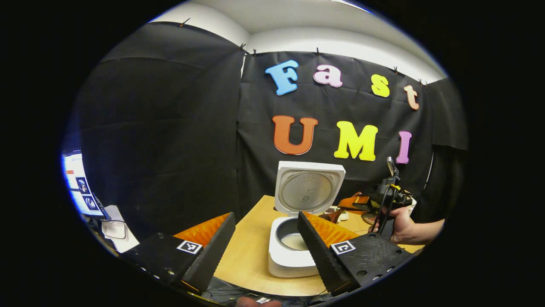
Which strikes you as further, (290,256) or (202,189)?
(202,189)

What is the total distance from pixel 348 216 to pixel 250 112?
1.034m

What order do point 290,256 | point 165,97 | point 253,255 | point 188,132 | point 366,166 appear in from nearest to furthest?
point 290,256, point 253,255, point 165,97, point 188,132, point 366,166

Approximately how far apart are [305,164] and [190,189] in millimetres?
652

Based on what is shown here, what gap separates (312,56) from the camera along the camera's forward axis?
2.645ft

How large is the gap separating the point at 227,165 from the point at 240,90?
0.663 m

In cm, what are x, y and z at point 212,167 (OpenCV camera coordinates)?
(-37.5, 9.4, 80.6)

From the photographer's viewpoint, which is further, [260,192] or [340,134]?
[260,192]

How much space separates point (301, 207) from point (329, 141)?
0.619 metres

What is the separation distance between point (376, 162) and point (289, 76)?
996 millimetres

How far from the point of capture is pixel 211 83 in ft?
2.227

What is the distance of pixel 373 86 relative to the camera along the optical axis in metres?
0.718

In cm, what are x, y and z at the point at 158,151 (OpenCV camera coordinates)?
(-54.1, -2.0, 48.5)

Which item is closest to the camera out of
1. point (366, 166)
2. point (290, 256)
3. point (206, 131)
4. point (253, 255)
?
point (290, 256)

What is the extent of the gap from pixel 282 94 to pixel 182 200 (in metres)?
1.042

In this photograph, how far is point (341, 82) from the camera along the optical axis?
80.0 cm

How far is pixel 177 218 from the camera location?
1.865 ft

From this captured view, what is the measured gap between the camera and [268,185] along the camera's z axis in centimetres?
100.7

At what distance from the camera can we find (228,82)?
79.5 cm

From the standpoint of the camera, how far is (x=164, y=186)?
1.701ft

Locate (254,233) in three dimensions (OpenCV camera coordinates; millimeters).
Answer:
(-75, 389, 500)

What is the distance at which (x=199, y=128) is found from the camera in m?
0.683
